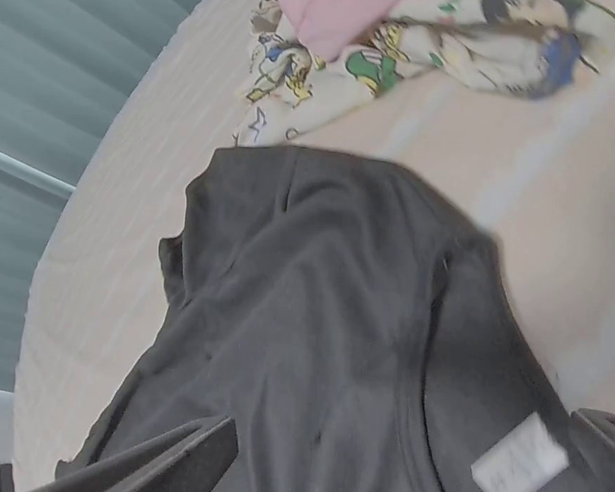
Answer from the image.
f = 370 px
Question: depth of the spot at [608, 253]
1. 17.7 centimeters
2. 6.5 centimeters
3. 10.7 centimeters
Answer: 3.

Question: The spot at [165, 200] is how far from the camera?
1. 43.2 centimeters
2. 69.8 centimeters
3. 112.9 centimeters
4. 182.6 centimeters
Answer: 1.

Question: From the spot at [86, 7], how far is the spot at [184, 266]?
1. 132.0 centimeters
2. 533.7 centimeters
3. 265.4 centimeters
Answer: 1.

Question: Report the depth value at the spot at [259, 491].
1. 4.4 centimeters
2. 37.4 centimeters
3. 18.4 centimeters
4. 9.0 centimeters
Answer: 3.

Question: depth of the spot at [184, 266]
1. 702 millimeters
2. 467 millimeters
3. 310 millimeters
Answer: 3.

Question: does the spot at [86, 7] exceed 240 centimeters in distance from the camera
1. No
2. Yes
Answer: 1.

